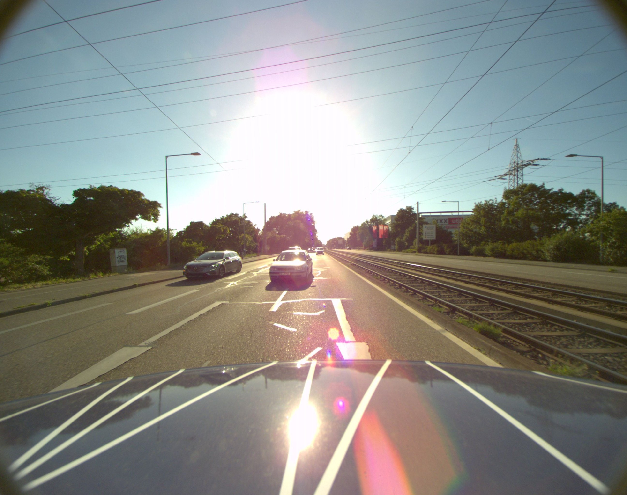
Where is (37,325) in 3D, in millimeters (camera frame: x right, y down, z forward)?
(-6541, 1778, 5197)

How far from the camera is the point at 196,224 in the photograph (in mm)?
21373

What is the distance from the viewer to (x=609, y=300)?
6467 mm

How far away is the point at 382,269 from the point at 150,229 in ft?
67.2

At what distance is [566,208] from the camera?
28561mm

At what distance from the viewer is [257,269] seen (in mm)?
17171

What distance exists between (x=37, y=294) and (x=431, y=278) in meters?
15.8

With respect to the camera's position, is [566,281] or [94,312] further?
[566,281]

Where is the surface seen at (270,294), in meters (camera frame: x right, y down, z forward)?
(-1.61, 1.61, 7.99)

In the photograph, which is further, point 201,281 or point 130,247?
point 130,247

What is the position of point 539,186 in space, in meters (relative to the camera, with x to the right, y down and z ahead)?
(32.32, -9.07, 31.60)

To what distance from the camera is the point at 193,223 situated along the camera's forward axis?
21295 mm

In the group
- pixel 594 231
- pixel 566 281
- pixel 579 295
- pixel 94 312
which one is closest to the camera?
pixel 94 312

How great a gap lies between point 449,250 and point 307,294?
1431 inches

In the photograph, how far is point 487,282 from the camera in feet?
32.9

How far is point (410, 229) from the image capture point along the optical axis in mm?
60281

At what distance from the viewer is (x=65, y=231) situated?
989 cm

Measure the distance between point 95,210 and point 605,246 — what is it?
107ft

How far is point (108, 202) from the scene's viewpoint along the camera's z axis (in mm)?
10551

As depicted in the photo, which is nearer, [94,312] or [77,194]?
[94,312]

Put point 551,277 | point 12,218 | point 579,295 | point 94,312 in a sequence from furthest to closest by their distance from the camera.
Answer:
point 551,277, point 12,218, point 579,295, point 94,312

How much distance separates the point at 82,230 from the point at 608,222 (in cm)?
3326

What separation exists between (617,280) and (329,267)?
15.2 m
